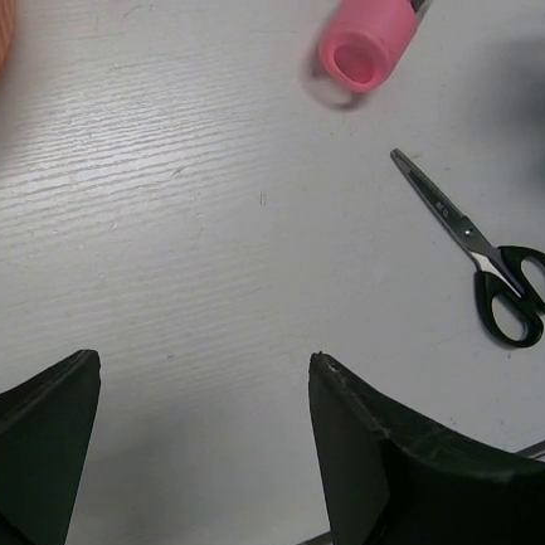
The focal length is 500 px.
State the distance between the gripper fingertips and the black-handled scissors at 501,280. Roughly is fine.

About 25 centimeters

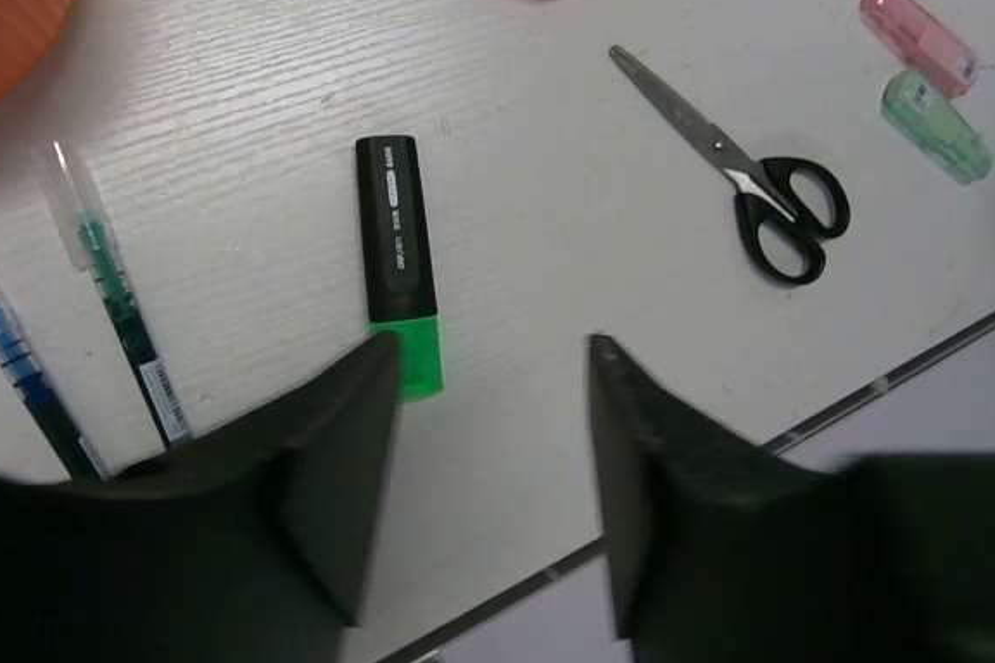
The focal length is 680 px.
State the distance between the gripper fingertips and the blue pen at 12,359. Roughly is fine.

About 18 centimeters

